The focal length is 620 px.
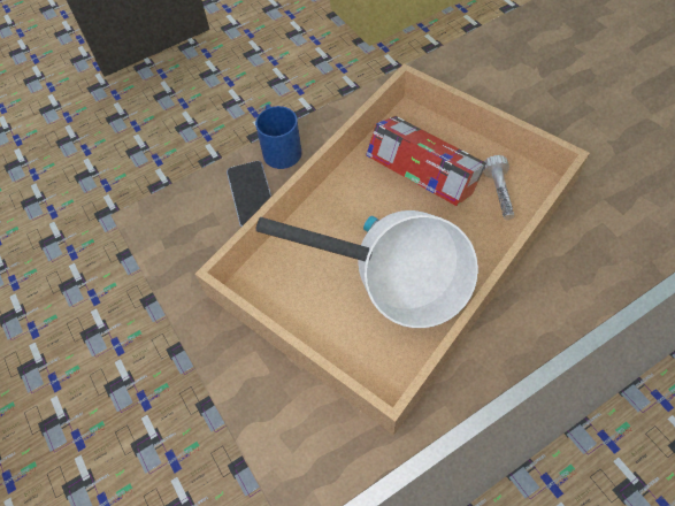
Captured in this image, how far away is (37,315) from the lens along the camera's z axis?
2.064m

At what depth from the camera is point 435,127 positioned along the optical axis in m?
1.243

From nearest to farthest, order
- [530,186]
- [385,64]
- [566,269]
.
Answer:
[566,269]
[530,186]
[385,64]

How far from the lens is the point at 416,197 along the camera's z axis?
1.157 metres

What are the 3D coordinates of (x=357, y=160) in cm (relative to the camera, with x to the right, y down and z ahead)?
(3.8, -18.2, 120.9)

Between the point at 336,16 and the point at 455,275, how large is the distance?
209.1 centimetres

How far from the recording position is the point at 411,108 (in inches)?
50.08

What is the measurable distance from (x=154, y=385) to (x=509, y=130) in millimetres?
1335

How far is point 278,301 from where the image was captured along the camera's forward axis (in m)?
1.058

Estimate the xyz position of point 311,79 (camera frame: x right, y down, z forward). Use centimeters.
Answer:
(-11.1, -72.5, 257.2)

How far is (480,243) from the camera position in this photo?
109.9 cm

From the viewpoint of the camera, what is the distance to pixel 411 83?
4.089ft

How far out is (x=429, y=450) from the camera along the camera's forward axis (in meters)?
0.707

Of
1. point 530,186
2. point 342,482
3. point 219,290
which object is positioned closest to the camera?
point 342,482

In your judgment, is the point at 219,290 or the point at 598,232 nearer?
the point at 219,290

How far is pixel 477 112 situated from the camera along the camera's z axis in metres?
1.184

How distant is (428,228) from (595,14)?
77.6 cm

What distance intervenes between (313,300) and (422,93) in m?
0.496

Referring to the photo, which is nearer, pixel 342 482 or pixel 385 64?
pixel 342 482

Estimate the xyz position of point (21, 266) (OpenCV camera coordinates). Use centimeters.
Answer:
(-111.6, 4.7, 216.8)

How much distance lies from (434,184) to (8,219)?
1819 millimetres

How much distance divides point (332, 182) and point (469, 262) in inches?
13.91

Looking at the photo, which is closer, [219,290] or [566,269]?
[219,290]
